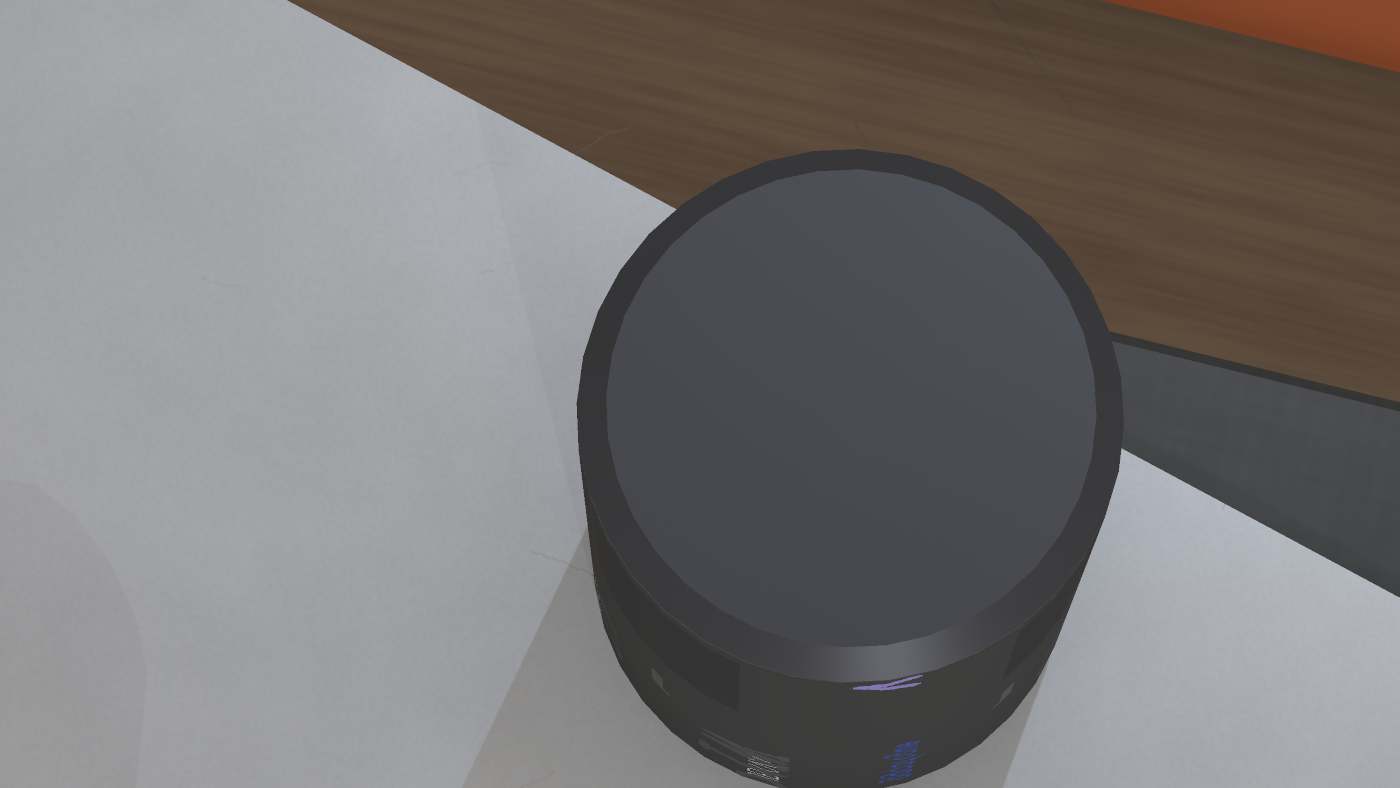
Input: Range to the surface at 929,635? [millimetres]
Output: 656 millimetres
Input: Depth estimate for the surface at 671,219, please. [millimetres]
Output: 673 millimetres
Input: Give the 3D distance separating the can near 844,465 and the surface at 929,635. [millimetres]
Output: 26 millimetres
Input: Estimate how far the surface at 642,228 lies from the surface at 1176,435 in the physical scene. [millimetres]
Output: 91 millimetres
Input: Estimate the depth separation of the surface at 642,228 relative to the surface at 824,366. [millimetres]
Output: 118 millimetres
